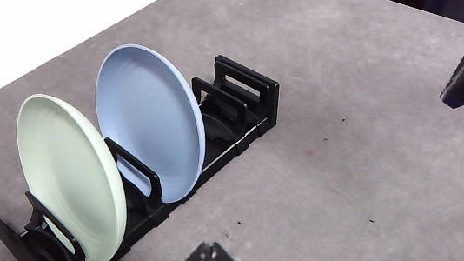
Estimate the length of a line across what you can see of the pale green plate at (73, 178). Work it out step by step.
Real span ≈ 19.0 cm
Edges: (25, 102), (116, 248)
Span in pixels = sqrt((116 - 25)^2 + (248 - 102)^2) = 172 px
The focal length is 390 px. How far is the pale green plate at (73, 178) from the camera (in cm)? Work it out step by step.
Distance from the camera = focal length * real span / span in pixels = 390 * 19.0 / 172 = 43.1 cm
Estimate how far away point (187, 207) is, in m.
0.529
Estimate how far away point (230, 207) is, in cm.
52.3
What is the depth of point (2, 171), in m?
0.591
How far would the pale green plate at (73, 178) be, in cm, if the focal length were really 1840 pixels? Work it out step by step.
Distance from the camera = focal length * real span / span in pixels = 1840 * 19.0 / 172 = 203.3 cm
